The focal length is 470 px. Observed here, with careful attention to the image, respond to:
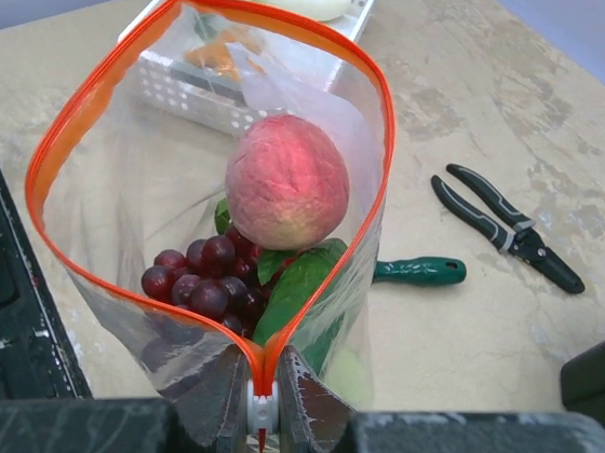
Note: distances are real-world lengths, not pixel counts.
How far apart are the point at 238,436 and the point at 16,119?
52.5 centimetres

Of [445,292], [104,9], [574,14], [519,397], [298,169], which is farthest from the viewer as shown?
[574,14]

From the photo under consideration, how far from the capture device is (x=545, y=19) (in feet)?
2.270

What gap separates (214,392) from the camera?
9.4 cm

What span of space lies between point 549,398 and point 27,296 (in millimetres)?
450

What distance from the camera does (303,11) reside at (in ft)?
1.955

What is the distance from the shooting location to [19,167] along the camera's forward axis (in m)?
0.453

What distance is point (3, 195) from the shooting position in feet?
1.412

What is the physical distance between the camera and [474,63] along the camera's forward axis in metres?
0.630

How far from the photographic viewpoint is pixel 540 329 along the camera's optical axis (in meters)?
0.435

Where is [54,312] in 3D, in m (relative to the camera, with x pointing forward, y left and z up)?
(0.382, 0.211, -0.073)

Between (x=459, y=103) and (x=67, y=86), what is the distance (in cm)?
46.2

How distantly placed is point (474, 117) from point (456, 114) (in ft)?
0.074

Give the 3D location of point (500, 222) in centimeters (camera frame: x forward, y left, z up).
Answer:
(49.1, -20.1, 0.4)

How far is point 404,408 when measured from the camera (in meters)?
0.381

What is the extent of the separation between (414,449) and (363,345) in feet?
1.240

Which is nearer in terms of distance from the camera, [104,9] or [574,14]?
[104,9]

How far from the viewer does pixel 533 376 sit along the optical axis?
41.0cm

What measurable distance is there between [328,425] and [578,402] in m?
0.386

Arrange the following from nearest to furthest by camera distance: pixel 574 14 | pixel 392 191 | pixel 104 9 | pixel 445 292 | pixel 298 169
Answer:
1. pixel 298 169
2. pixel 445 292
3. pixel 392 191
4. pixel 104 9
5. pixel 574 14

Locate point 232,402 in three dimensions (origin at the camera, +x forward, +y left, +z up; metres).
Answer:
(0.088, 0.013, -0.034)

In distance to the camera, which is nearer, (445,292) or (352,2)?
(445,292)

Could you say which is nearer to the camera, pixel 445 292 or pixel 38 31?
pixel 445 292
